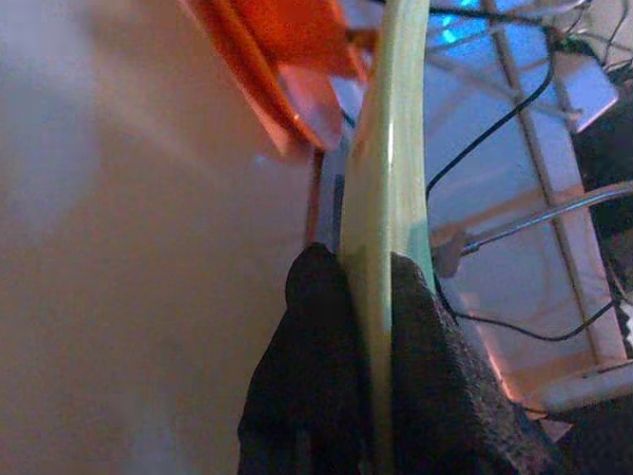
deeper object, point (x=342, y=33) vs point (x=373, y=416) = Point (x=342, y=33)
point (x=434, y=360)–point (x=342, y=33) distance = 234 mm
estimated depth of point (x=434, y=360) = 61 mm
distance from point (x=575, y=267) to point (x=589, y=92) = 270 mm
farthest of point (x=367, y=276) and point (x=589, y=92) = Point (x=589, y=92)
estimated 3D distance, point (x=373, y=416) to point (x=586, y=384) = 741 mm
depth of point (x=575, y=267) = 627 mm
